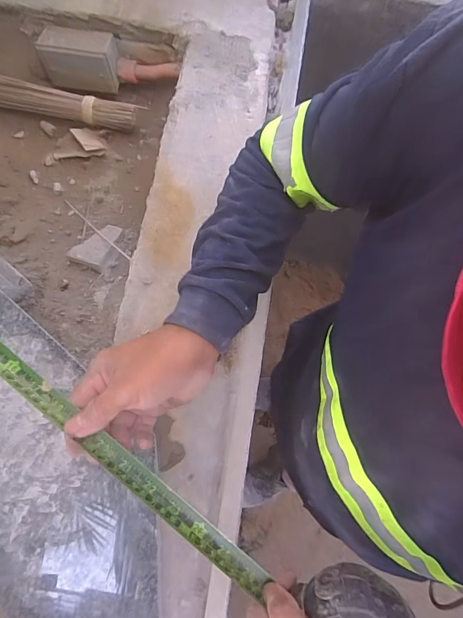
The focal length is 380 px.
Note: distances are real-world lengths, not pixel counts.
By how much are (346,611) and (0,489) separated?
0.338m

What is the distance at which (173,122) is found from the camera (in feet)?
1.814

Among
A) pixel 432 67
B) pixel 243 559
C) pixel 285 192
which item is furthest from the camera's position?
pixel 285 192

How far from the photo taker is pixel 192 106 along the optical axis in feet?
1.844

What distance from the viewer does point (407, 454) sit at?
25.4 centimetres

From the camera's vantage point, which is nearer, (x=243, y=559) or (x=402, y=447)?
(x=402, y=447)

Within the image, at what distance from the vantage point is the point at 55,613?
356 millimetres

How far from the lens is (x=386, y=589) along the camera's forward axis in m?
0.265

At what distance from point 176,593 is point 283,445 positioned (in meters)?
0.191

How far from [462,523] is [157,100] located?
740 millimetres

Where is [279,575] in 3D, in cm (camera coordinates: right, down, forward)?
(16.0, 88.2, 124.3)

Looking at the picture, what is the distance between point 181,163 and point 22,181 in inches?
11.24

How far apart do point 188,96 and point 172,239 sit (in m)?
0.238

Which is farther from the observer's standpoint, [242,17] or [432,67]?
[242,17]

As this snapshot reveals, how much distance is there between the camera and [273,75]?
59.6 centimetres

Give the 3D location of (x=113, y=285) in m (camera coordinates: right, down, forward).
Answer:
(-0.169, -0.034, 0.537)

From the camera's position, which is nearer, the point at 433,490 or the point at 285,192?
the point at 433,490

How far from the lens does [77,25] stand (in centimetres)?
62.5

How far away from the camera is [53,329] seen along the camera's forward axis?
19.97 inches

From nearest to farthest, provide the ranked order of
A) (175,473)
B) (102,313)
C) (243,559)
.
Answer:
(243,559)
(175,473)
(102,313)

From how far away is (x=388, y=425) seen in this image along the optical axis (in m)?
0.261

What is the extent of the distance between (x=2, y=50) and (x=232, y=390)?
0.703m

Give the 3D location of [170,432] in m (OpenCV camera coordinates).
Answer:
(-0.069, 0.140, 0.427)
